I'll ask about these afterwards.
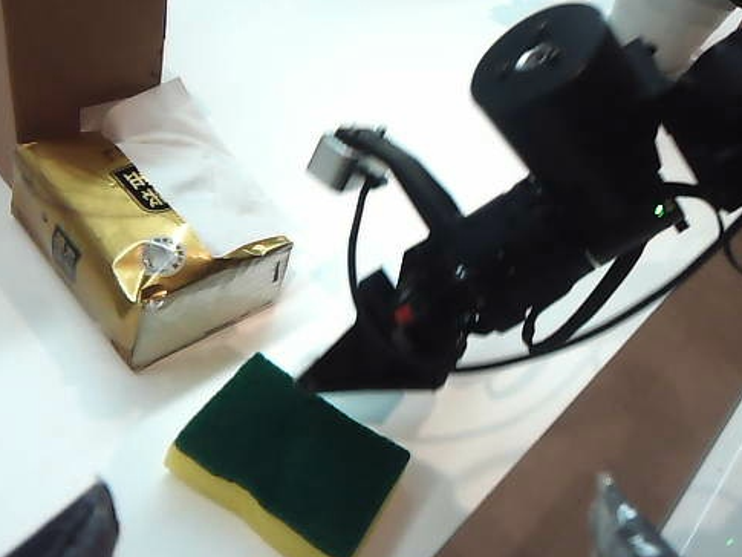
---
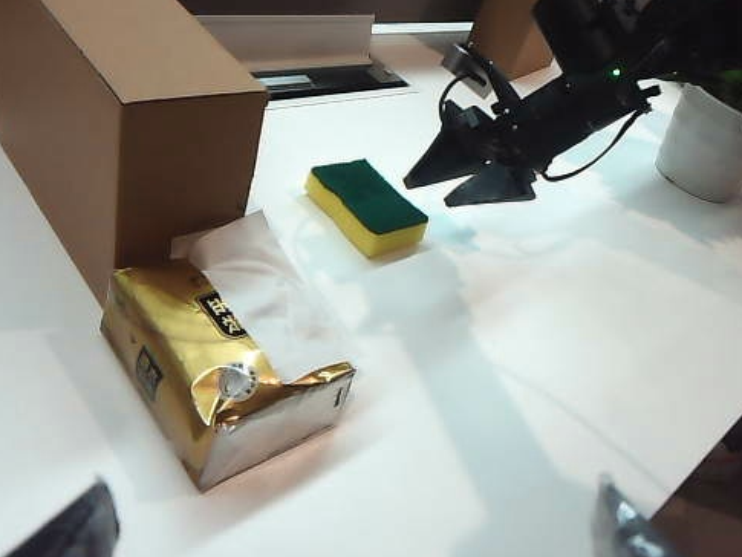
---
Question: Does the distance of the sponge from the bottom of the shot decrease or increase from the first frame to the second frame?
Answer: increase

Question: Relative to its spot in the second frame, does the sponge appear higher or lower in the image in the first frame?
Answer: lower

